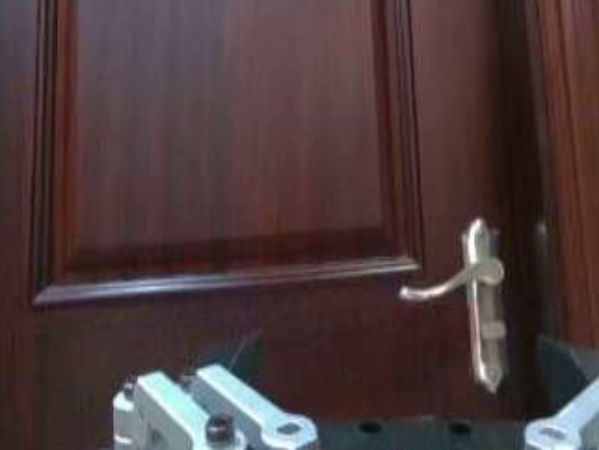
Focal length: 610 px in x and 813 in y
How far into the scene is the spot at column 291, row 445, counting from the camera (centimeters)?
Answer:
13.1 cm
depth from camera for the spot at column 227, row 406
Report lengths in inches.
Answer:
5.8 in
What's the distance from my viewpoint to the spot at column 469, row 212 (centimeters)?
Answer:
69.1 cm
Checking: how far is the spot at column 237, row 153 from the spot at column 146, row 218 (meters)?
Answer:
0.116 m
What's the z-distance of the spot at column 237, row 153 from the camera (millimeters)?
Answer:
716 mm
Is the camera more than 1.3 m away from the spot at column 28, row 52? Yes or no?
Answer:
no
